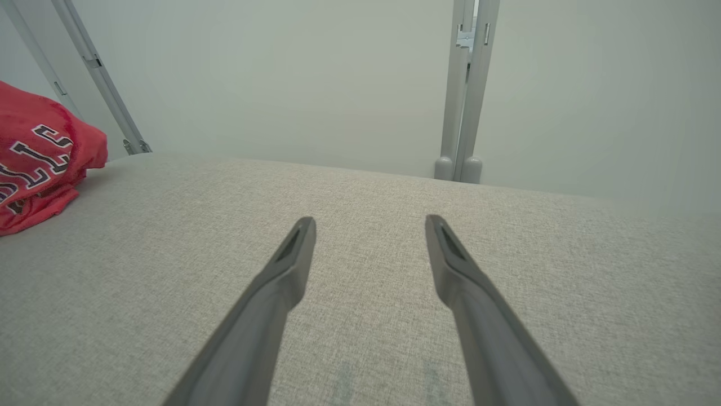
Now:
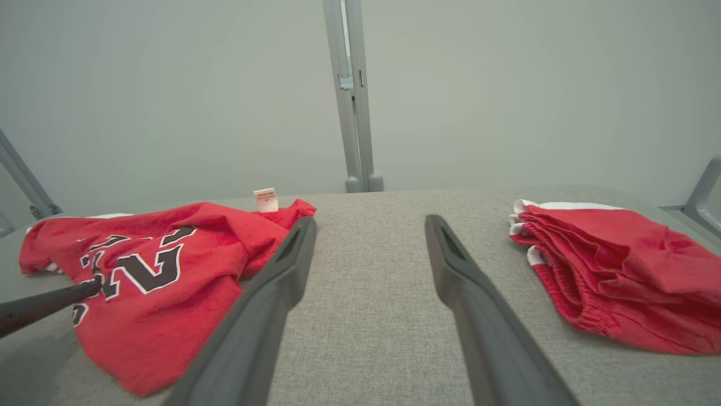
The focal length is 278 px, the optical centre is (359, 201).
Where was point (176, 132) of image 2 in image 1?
[260, 81]
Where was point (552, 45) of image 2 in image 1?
out of view
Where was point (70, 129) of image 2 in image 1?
[161, 67]
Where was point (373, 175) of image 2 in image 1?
[470, 158]
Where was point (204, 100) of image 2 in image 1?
[294, 48]
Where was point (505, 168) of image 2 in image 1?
[655, 177]
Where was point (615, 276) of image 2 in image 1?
out of view
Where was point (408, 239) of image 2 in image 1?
[567, 277]
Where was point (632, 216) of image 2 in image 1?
out of view
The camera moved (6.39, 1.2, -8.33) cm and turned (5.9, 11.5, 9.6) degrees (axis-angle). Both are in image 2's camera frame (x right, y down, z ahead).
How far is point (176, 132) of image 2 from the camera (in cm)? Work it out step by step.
In image 1: (260, 81)
Lens distortion: small
Without the rotation = (260, 81) rotated by (-5.9, -11.5, -9.6) degrees = (178, 127)
Shift in y = 127 - 132 = -5 px, too small to triangulate
Depth by eye ~ 65.5 cm
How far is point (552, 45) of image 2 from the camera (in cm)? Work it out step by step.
In image 1: out of view, so can't triangulate
Depth by eye ~ 53.2 cm
